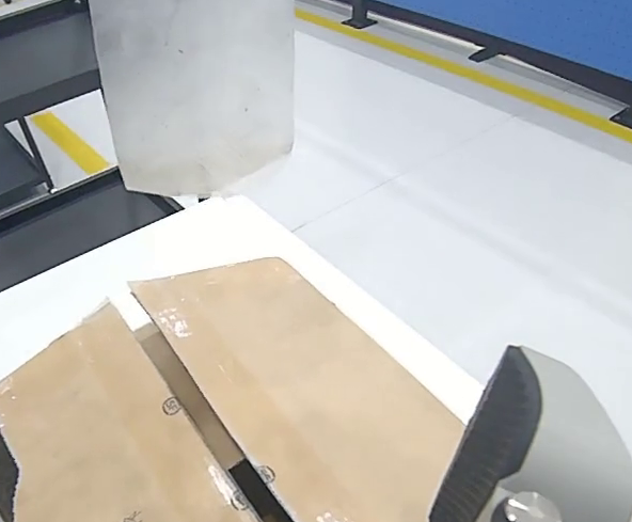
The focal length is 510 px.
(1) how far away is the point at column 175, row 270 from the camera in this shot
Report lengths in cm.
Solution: About 60.2 centimetres.
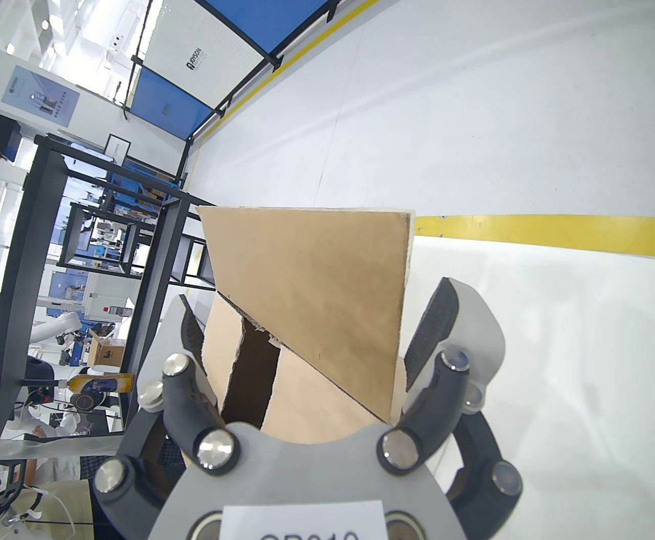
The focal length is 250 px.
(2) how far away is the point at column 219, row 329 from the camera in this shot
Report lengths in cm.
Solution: About 30.2 centimetres.
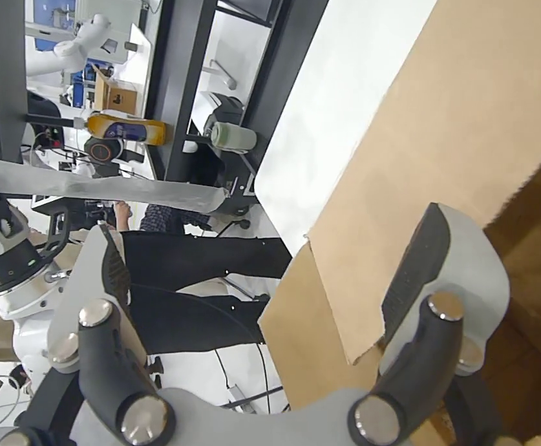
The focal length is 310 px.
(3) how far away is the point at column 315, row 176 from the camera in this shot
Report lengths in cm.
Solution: About 51.9 centimetres.
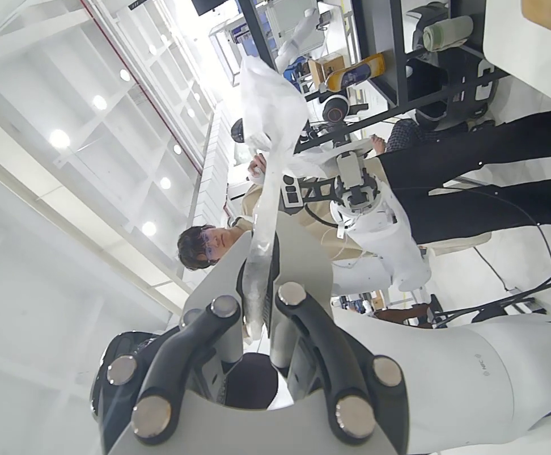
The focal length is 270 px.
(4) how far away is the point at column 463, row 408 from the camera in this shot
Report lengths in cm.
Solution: About 45.0 centimetres.
